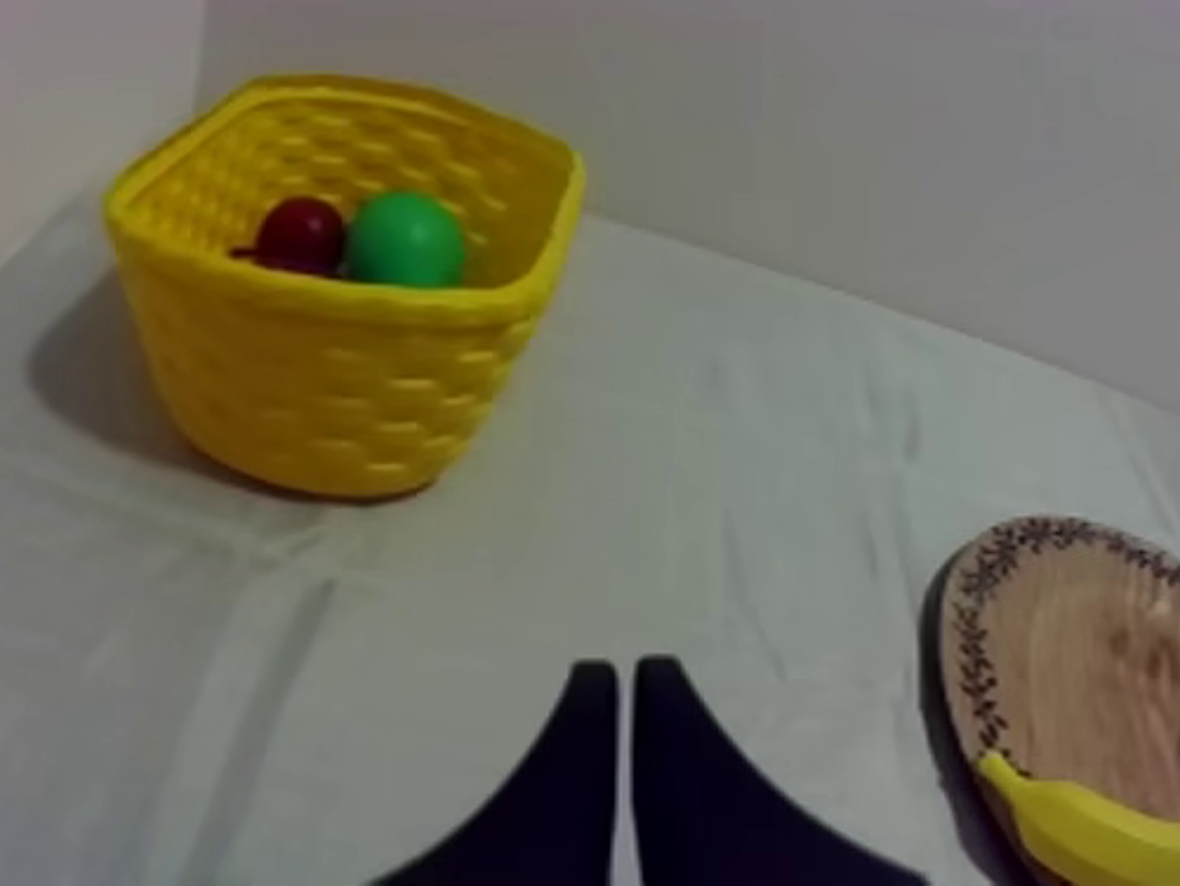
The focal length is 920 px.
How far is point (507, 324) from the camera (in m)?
0.33
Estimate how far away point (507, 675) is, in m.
0.33
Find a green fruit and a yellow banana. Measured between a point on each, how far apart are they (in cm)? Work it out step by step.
Green fruit: at (403, 241), depth ≈ 42.4 cm
Yellow banana: at (1108, 847), depth ≈ 28.8 cm
Difference in the image plane ≈ 38.6 cm
Depth difference = 42.4 - 28.8 = 13.6 cm
Total distance = √(difference in the image plane² + depth difference²) = √(38.6² + 13.6²) = 40.9 cm
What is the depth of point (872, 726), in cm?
34.5
